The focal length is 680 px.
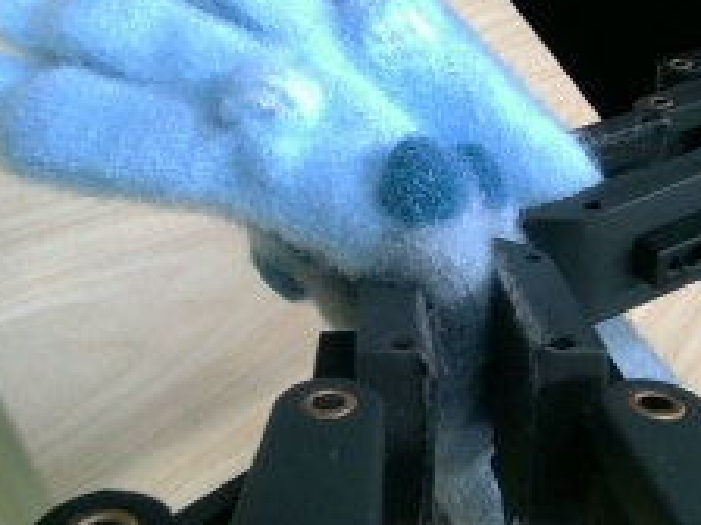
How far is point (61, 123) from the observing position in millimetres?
91

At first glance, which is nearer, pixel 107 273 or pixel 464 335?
pixel 464 335

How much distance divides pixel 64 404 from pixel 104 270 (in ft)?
0.170

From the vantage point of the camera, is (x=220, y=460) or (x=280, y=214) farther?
(x=220, y=460)

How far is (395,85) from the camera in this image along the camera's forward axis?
0.326ft

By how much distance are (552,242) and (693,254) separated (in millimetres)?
27

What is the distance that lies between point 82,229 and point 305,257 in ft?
0.572

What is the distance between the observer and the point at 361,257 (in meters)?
0.095

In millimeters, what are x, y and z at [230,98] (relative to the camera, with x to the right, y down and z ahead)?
(-17, -23, 95)

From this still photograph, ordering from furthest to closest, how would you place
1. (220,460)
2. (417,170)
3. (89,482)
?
(220,460), (89,482), (417,170)

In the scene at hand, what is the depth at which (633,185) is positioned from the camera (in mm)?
97

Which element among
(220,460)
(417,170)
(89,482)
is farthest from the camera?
(220,460)

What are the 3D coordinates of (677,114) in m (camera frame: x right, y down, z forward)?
(0.068, -0.031, 0.136)

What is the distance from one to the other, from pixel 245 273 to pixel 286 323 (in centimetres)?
2.6

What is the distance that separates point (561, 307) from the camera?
7.9 cm

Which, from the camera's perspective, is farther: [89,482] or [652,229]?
[89,482]

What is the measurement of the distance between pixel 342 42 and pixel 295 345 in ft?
0.620

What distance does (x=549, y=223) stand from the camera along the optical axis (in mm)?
95

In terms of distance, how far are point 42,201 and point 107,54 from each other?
16.9 centimetres

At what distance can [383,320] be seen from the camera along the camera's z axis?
0.276 feet

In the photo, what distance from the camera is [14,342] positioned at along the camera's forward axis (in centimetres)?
21.9

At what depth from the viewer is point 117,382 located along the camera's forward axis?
23.0 cm

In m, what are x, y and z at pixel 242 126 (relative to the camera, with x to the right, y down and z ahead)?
(-0.015, -0.019, 0.094)
